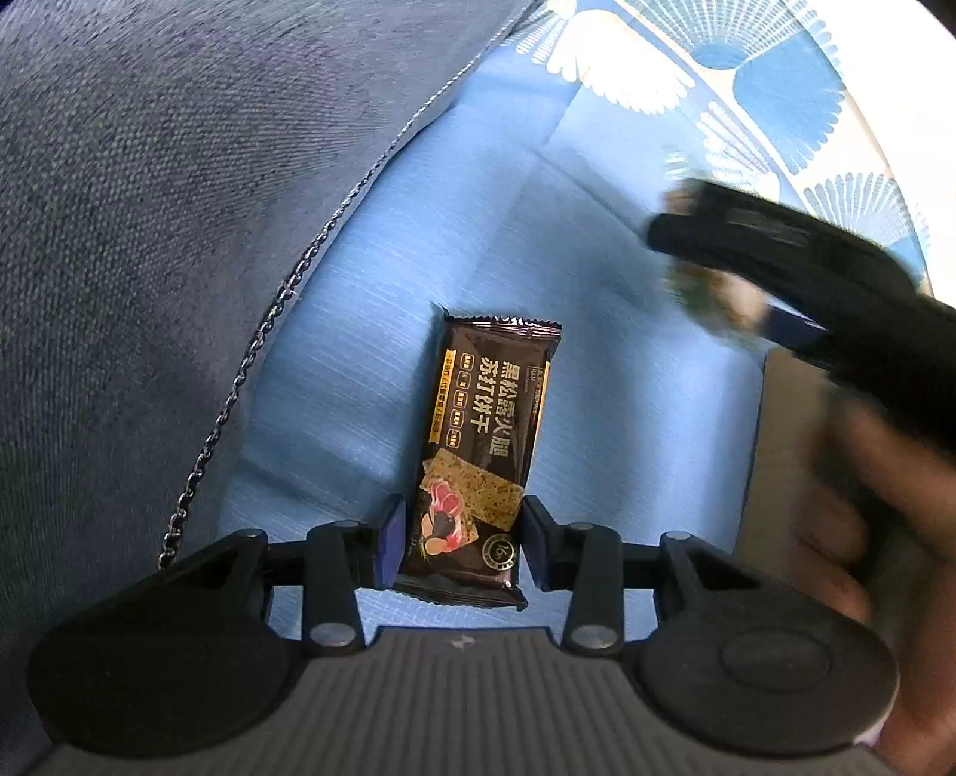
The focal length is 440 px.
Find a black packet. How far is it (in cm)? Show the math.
Pixel: (496, 362)
Edge pixels: (423, 453), (529, 467)
Apparent size = √((529 − 423)² + (467 − 453)²) = 107 px
Actual size ≈ 3.7 cm
Distance = focal length × actual size / apparent size = 440 × 3.7 / 107 = 15.2 cm
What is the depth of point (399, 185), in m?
0.20
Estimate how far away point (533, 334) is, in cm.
16.6
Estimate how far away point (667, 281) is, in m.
0.26
